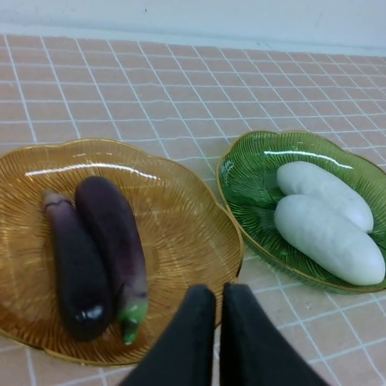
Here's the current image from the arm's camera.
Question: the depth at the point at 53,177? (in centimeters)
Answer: 47.6 cm.

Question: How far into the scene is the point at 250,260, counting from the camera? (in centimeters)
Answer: 49.9 cm.

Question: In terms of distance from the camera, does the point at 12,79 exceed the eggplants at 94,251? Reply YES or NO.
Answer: YES.

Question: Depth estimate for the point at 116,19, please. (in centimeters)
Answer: 76.7 cm.

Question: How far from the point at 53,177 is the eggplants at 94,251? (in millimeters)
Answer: 106 mm.

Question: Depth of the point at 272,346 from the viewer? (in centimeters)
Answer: 8.5 cm.

